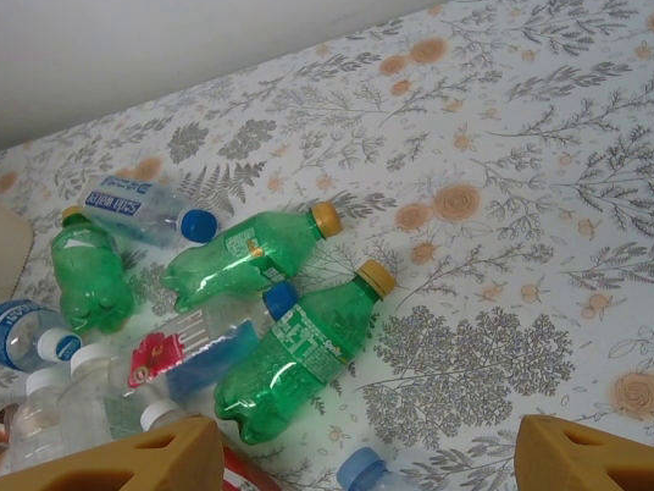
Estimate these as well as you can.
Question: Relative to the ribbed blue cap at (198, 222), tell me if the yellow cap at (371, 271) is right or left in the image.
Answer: right

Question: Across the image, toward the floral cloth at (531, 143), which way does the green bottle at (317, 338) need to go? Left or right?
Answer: right

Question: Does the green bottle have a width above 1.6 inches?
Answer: yes

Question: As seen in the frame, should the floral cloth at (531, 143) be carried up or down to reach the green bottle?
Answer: down

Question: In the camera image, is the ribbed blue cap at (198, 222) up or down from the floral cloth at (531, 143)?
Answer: down

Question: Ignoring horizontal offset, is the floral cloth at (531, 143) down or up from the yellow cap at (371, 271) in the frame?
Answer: up

